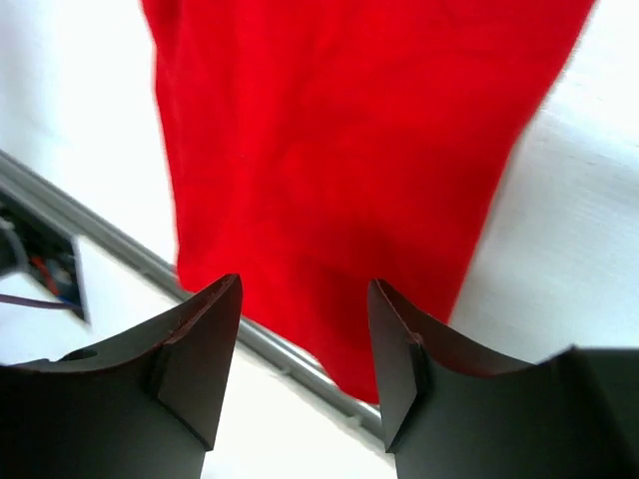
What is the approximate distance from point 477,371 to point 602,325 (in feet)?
0.377

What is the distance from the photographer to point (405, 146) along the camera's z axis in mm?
154

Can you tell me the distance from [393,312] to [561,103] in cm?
8.8

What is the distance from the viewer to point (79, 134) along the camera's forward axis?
279 mm

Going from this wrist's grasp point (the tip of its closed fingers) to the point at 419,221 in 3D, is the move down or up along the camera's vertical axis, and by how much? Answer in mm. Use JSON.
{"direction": "up", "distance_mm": 27}

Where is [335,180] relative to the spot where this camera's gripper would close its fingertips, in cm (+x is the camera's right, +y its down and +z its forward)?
(1.4, -4.6, 2.8)

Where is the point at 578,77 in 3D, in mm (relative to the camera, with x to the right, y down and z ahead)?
(80, -52, 119)

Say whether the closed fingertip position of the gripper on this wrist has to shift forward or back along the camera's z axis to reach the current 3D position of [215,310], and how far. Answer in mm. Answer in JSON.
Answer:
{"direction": "back", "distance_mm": 33}

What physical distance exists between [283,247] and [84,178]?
7.64 inches

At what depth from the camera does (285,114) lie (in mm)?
176

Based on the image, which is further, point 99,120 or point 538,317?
point 99,120

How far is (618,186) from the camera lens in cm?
12.5

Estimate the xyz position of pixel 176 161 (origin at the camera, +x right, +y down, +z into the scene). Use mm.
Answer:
(-82, -48, 223)

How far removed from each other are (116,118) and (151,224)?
0.240ft

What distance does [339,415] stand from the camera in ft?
0.814

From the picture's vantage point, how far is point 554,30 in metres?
0.116

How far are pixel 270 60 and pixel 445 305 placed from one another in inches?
5.18

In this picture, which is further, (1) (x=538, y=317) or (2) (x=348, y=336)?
(2) (x=348, y=336)

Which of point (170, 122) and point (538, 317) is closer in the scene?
point (538, 317)

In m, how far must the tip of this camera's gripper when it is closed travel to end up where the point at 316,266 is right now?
0.053

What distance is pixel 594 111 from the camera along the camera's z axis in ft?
0.395

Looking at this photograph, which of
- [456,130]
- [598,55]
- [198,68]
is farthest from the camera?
[198,68]

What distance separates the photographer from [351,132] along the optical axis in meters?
0.165

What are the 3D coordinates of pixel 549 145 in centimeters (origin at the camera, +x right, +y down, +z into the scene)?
(7.8, -3.4, 13.1)

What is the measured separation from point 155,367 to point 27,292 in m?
0.465

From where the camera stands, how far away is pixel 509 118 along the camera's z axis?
0.432ft

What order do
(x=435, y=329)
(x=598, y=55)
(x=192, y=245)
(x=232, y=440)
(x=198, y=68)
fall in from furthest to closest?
(x=232, y=440) → (x=192, y=245) → (x=198, y=68) → (x=598, y=55) → (x=435, y=329)
